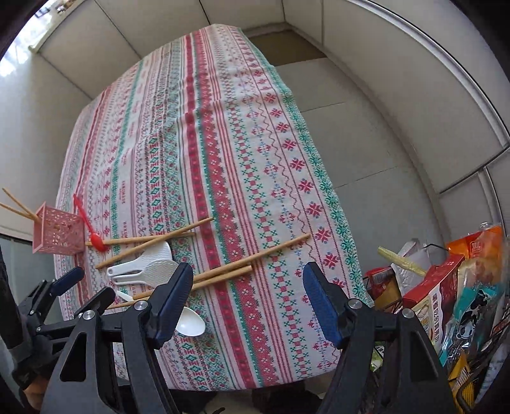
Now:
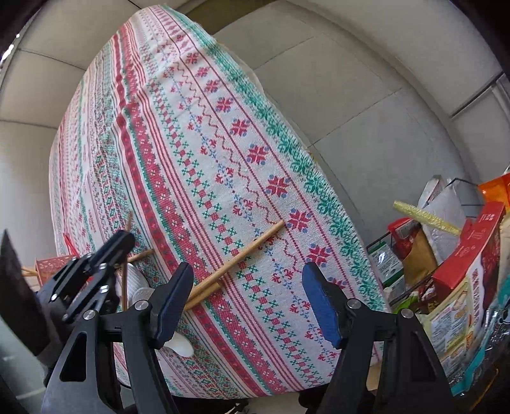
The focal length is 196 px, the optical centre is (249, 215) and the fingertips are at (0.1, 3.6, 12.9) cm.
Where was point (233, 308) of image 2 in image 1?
[256, 293]
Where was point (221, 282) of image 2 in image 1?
[252, 270]
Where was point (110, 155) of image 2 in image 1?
[169, 143]
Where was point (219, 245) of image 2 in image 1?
[261, 240]
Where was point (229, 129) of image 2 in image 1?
[289, 163]
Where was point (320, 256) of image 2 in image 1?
[332, 261]
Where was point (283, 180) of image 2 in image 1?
[318, 207]
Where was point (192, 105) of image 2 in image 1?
[264, 134]
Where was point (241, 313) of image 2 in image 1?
[262, 298]
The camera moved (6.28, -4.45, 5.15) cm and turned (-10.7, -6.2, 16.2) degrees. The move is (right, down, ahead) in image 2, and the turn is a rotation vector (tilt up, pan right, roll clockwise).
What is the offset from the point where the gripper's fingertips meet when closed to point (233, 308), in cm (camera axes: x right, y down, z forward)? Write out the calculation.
In image 1: (256, 293)
Lens distortion: small
Corrected for the turn = (256, 293) rotated by (10.7, 6.2, -16.2) degrees = (292, 247)
Disparity in y = 247 - 308 = -61 px
Pixels from centre = 247 - 215 = 32 px
Depth = (focal length · move down - pixels from centre · move ahead) / disparity = (196 · (-4.45) - 32 · 5.15) / (-61) = (-872.2 - 164.8) / (-61) = -1037 / (-61) = 17.0 cm
Right of the camera ≈ -1.5 cm
Down from the camera ≈ 8.8 cm
From the fingertips = (right, down, depth) - fingertips = (-1.5, 8.8, 17.0) - (0.1, 3.6, 12.9) = (-1.6, 5.2, 4.1) cm
Between the fingers? no
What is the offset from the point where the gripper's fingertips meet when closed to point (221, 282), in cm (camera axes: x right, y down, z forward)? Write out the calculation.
In image 1: (252, 270)
Lens distortion: small
Corrected for the turn = (252, 270) rotated by (10.7, 6.2, -16.2) degrees = (283, 227)
Disparity in x = 283 - 221 = 62 px
Pixels from centre = 283 - 249 = 34 px
Depth = (focal length · move right - pixels from centre · move ahead) / disparity = (196 · 6.28 - 34 · 5.15) / 62 = (1230.88 - 175.1) / 62 = 1055.78 / 62 = 17.0 cm
Right of the camera ≈ -2.6 cm
Down from the camera ≈ 6.2 cm
From the fingertips = (right, down, depth) - fingertips = (-2.6, 6.2, 17.0) - (0.1, 3.6, 12.9) = (-2.7, 2.6, 4.1) cm
Between the fingers? no
